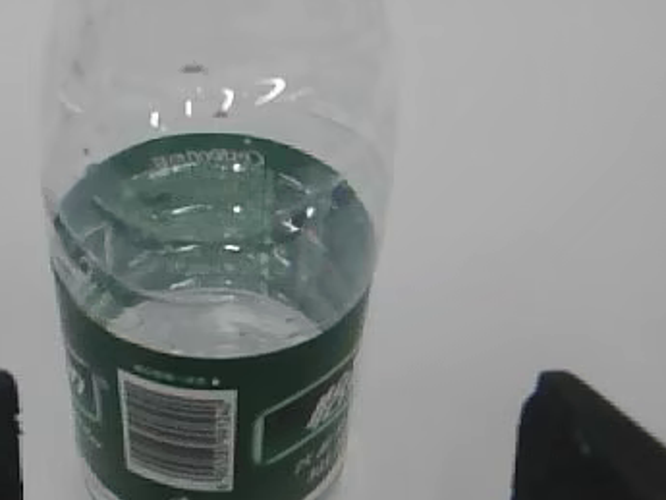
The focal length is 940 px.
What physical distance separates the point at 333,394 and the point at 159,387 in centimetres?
3.4

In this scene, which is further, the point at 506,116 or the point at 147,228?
the point at 506,116

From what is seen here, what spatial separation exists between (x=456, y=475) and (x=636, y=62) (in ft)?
0.68

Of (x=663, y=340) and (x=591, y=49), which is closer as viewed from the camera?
(x=663, y=340)

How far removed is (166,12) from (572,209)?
0.18m

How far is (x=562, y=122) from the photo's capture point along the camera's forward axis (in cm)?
33.8

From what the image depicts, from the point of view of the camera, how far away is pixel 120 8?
14.51 inches

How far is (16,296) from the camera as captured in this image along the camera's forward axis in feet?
0.84

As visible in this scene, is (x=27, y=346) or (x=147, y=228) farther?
(x=27, y=346)

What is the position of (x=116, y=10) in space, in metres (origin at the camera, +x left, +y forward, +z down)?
(0.085, 0.367, -0.095)

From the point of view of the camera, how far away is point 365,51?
14.20 inches

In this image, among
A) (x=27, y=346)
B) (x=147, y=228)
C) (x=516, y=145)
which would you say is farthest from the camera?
(x=516, y=145)

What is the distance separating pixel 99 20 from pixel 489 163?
16.1 centimetres

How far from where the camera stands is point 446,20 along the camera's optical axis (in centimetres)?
38.3

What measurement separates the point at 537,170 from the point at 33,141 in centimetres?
16.6

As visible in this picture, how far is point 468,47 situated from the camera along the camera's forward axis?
37.0cm

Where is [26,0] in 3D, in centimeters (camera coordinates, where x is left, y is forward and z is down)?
(12.3, 37.0, -10.0)

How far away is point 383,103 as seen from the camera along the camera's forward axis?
336 mm

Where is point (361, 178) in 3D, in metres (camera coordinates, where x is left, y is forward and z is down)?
(-0.009, 0.303, -0.023)

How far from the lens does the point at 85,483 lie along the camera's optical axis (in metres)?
0.21

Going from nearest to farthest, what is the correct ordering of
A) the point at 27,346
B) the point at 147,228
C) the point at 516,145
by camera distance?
the point at 147,228 < the point at 27,346 < the point at 516,145

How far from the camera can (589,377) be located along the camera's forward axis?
0.25 meters

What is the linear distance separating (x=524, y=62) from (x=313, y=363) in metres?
0.23
